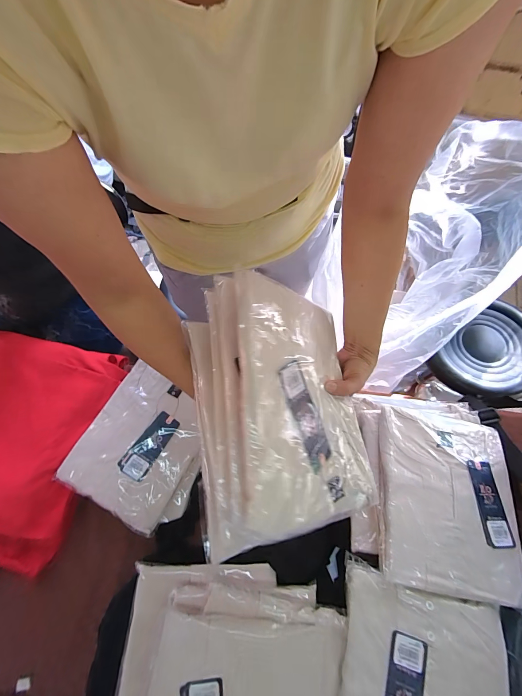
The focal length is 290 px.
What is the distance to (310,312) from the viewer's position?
395 mm

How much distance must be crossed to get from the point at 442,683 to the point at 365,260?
55.3cm

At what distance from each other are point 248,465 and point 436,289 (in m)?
0.687

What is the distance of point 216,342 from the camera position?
349 millimetres

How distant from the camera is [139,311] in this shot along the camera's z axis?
34.5 centimetres

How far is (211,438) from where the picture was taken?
0.320 metres

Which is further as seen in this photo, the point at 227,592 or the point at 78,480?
the point at 78,480

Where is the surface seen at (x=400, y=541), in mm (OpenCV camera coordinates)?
(200, 277, 420)

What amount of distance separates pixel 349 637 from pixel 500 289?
57.9cm

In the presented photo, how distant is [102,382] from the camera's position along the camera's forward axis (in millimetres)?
616

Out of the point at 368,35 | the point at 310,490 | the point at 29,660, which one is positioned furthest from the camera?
the point at 29,660

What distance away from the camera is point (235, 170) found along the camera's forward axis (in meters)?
0.279

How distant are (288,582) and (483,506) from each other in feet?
1.064

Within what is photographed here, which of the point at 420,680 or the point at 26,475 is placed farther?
the point at 26,475

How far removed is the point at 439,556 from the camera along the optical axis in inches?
16.41

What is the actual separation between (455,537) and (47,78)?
64.7cm

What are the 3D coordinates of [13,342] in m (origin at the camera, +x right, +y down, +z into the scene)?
(-0.554, -0.013, 0.656)

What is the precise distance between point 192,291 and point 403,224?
14.28 inches

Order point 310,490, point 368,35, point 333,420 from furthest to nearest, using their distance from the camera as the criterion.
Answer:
point 333,420 → point 310,490 → point 368,35

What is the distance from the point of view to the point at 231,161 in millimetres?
266

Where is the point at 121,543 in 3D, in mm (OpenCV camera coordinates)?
(-246, 344, 518)

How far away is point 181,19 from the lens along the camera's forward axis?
0.164 meters

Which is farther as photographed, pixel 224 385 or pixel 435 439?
pixel 435 439
